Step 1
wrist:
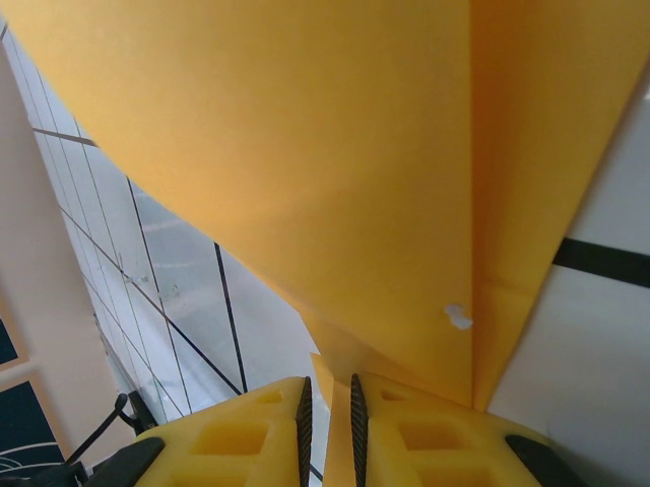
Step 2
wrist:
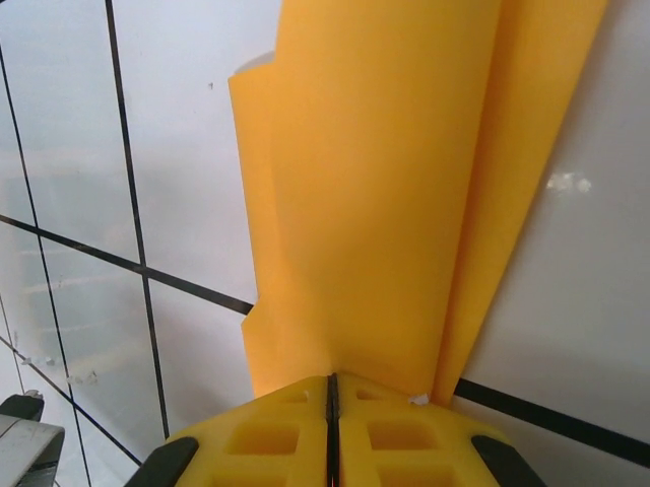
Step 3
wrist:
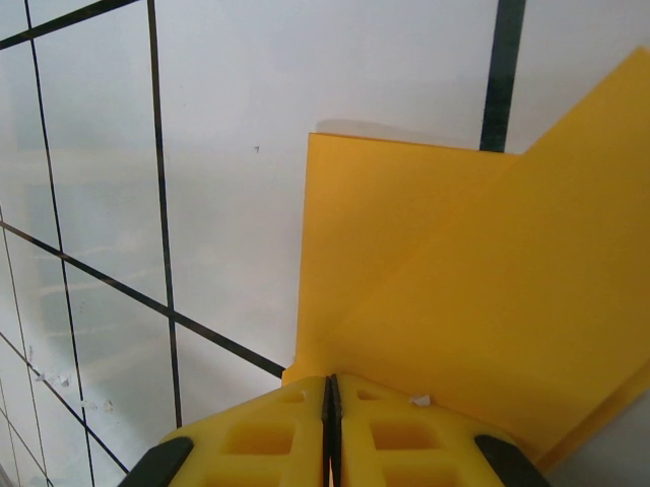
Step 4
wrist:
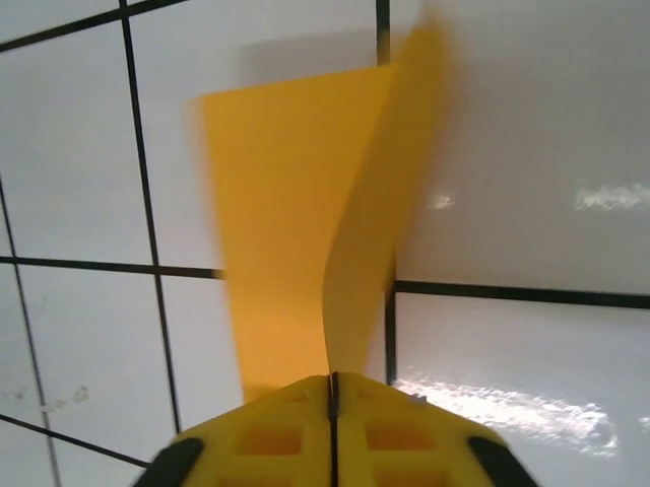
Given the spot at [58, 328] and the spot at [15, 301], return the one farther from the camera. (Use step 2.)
spot at [15, 301]
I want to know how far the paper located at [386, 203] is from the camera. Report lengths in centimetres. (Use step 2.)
7.5
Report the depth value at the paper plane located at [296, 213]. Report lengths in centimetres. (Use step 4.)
11.7
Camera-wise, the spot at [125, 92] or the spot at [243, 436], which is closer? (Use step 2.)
spot at [243, 436]
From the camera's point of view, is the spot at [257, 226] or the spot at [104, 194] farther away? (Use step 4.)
spot at [104, 194]
